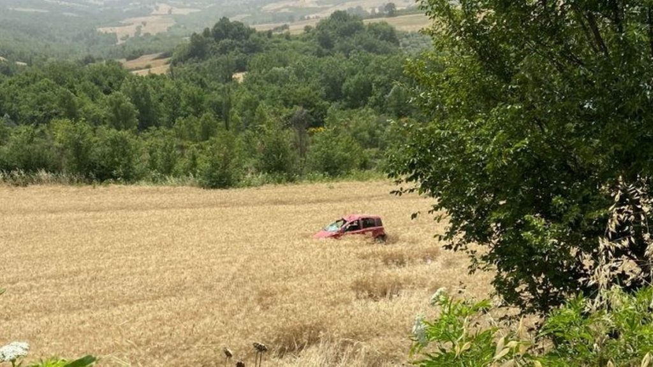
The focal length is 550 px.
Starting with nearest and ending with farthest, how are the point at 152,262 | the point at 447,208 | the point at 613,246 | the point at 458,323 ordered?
the point at 458,323 → the point at 613,246 → the point at 447,208 → the point at 152,262

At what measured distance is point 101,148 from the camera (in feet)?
137

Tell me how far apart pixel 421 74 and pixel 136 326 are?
765 centimetres

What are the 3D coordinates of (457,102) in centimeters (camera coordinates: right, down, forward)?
(181, -112, 760)

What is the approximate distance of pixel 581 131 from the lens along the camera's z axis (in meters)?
6.03

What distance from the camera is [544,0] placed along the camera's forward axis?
253 inches

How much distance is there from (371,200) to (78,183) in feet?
72.8

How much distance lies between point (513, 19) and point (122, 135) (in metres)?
41.4

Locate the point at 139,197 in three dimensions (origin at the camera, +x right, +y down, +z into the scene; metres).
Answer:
(-11.38, 0.88, 33.56)

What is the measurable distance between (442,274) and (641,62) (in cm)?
1002

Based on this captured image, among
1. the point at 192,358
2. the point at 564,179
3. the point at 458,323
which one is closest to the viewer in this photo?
the point at 458,323

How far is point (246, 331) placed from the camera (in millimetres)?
10594

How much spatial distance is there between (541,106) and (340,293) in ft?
25.9

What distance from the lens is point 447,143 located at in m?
7.35

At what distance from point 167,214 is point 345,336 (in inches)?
798

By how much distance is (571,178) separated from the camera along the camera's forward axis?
6395 mm

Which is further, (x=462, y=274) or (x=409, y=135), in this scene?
(x=462, y=274)

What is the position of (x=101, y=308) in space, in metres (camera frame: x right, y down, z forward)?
(-5.51, 3.06, 13.50)

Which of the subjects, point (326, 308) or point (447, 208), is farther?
point (326, 308)

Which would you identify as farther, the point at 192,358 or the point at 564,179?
the point at 192,358

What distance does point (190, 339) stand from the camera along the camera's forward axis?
1038 cm

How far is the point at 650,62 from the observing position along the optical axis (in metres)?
5.55

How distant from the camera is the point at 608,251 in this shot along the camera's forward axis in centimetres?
588
